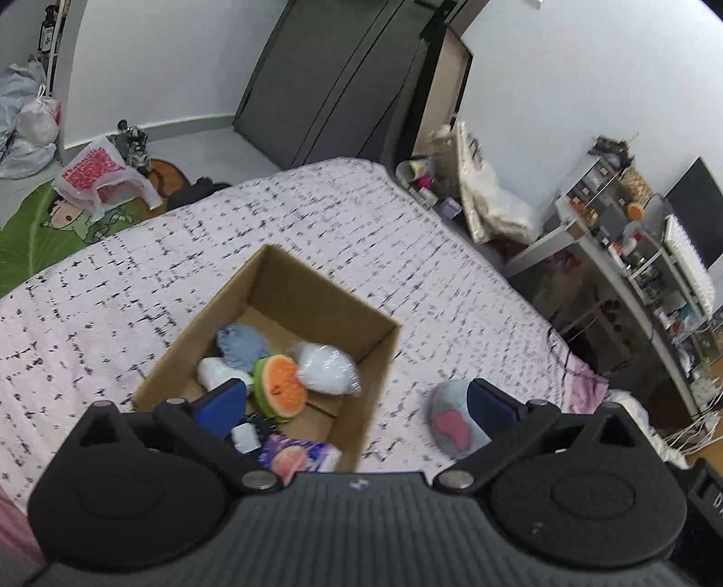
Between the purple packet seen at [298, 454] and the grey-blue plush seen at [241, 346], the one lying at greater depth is the grey-blue plush.
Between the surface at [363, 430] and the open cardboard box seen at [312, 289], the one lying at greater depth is the open cardboard box seen at [312, 289].
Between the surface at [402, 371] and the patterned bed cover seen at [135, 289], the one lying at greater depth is the surface at [402, 371].
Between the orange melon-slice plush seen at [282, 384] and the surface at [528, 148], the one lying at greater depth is the surface at [528, 148].
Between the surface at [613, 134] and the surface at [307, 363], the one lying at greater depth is the surface at [613, 134].
